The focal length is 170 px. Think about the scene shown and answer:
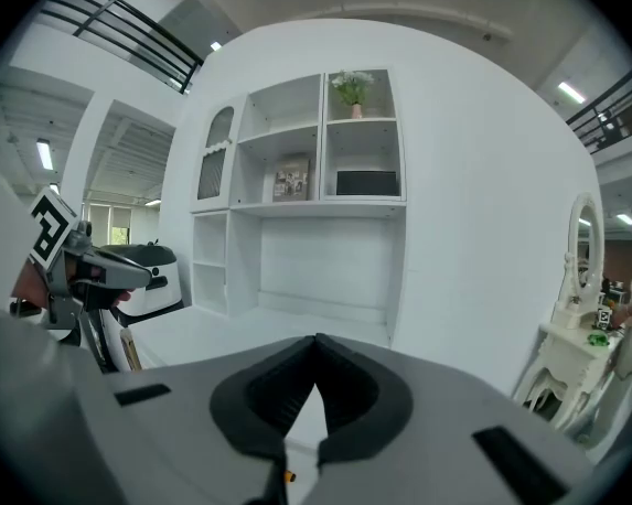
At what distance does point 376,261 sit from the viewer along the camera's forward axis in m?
0.730

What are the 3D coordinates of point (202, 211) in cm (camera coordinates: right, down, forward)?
(-55.0, -20.3, 70.5)

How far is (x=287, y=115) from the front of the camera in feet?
2.670

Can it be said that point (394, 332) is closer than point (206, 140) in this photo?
Yes

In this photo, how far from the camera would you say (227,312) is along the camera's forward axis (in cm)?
68.2

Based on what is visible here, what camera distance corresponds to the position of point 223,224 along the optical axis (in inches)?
36.82

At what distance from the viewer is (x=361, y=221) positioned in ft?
2.448

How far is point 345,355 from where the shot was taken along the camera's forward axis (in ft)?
0.272

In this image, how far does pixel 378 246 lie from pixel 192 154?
5.137 ft

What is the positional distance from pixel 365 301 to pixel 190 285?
1.273 metres

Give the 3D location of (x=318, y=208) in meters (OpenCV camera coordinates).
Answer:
(0.008, -0.167, 0.627)

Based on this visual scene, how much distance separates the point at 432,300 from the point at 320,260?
1.813ft

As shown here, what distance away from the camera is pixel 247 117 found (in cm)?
66.5

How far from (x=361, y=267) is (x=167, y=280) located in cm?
120.8

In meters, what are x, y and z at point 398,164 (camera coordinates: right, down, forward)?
(0.277, -0.295, 0.490)

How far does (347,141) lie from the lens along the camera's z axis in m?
0.624

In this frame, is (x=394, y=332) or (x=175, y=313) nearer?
(x=394, y=332)

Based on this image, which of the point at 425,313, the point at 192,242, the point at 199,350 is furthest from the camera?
the point at 192,242

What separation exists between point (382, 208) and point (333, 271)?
14.77 inches

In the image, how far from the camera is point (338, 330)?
2.144 ft

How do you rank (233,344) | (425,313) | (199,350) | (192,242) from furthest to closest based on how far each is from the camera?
1. (192,242)
2. (425,313)
3. (233,344)
4. (199,350)

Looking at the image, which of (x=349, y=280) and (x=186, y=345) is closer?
(x=186, y=345)

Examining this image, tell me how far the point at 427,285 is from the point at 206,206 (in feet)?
3.470
